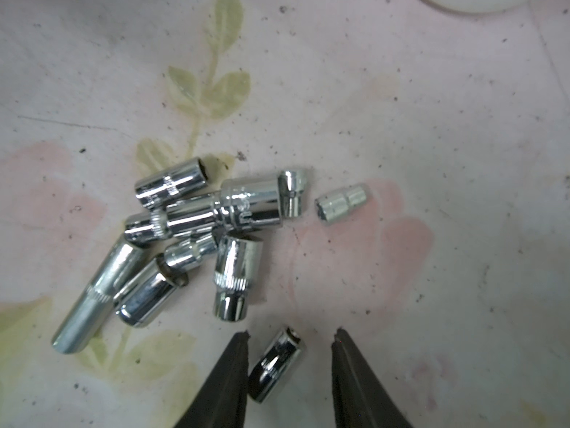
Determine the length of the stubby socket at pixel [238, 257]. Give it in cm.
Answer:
Best guess, 3.1 centimeters.
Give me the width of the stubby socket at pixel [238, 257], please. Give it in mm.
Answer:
15 millimeters, roughly.
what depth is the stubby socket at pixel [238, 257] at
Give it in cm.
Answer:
Maybe 8.9 centimeters.
